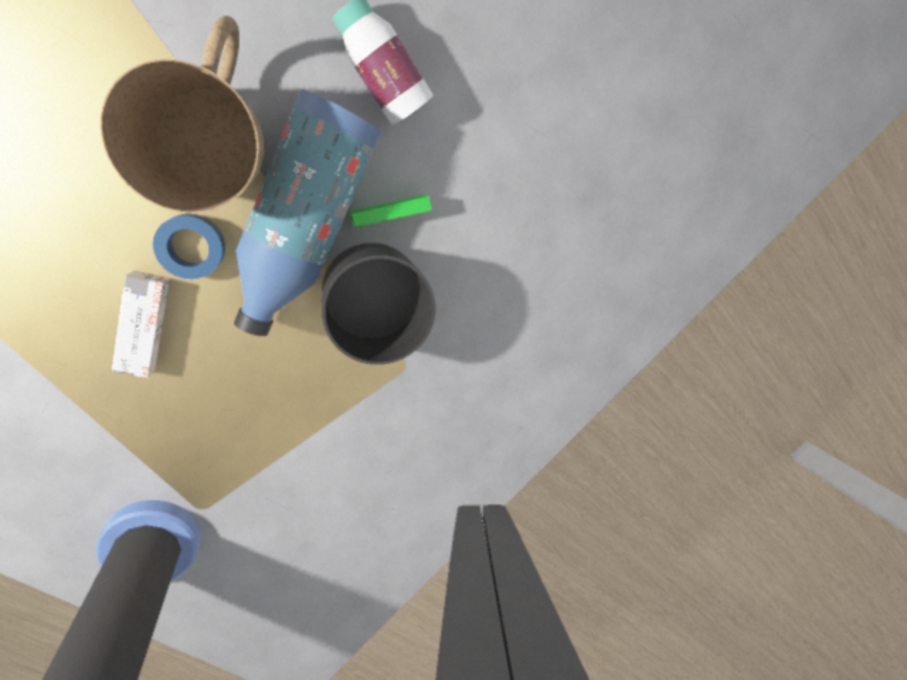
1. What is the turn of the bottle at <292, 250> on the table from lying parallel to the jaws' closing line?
62°
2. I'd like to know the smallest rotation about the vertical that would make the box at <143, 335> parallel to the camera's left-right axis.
73°
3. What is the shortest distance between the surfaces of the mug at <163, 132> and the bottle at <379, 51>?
0.07 m
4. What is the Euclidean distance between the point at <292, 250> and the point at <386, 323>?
0.13 m
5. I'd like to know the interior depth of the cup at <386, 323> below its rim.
0.06 m
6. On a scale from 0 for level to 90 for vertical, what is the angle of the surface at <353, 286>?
0°
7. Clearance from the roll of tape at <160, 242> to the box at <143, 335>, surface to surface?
0.01 m
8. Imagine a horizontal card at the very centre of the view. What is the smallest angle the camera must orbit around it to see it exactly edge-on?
66°
